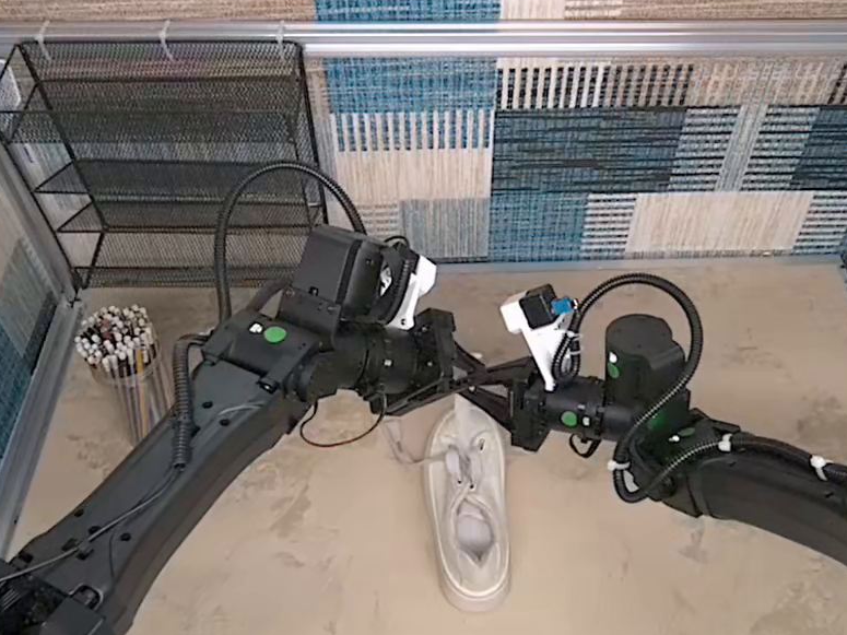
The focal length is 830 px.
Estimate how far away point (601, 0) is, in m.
0.95
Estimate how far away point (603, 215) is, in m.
1.21
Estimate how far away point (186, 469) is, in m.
0.50
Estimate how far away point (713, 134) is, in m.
1.11
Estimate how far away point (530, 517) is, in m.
0.96
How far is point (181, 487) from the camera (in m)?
0.50
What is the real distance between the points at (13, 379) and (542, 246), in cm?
76.7
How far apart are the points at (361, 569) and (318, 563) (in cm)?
4.9
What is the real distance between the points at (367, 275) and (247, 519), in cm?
46.2
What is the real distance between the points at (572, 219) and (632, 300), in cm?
49.8
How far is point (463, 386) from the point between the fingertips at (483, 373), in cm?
4.7
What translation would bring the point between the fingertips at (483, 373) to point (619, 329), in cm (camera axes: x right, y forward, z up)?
11.6, -5.4, 4.0
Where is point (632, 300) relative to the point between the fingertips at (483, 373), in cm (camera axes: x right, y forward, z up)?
13.0, -4.3, 6.6
